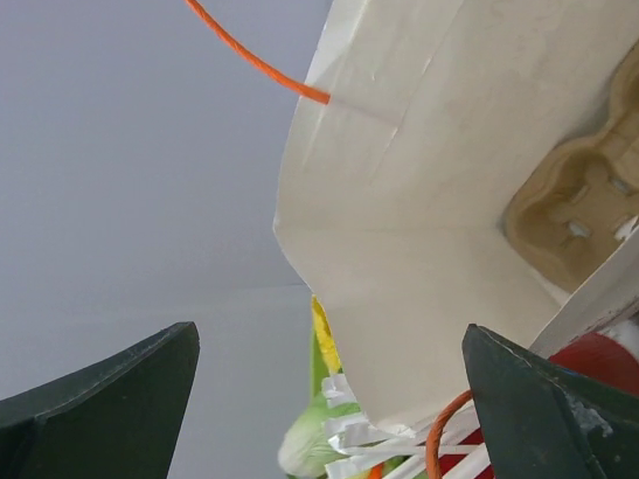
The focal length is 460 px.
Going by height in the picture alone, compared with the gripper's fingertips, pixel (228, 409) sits lower.
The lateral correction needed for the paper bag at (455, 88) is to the right.
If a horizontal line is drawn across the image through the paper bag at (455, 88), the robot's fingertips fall below it.
